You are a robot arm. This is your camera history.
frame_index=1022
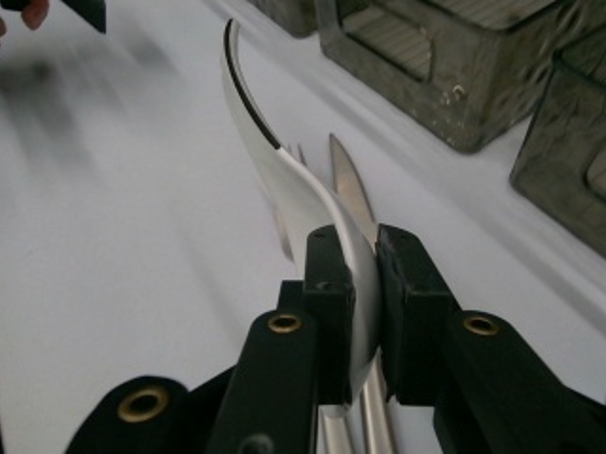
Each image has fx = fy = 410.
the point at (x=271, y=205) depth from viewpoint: 9.2 inches
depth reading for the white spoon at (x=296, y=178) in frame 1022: 3.9 inches
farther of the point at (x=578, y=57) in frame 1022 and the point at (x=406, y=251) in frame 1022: the point at (x=578, y=57) in frame 1022
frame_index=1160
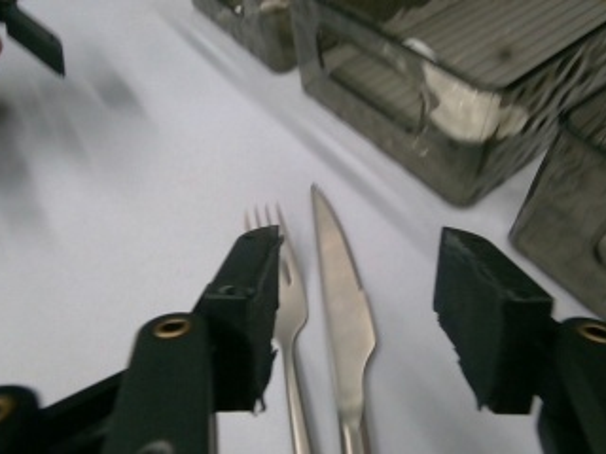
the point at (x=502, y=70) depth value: 10.8 inches
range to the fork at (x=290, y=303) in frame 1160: 7.7 inches
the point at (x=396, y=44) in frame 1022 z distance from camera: 11.9 inches
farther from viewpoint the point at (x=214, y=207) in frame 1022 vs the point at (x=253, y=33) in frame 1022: the point at (x=253, y=33) in frame 1022
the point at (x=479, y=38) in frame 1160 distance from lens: 11.8 inches
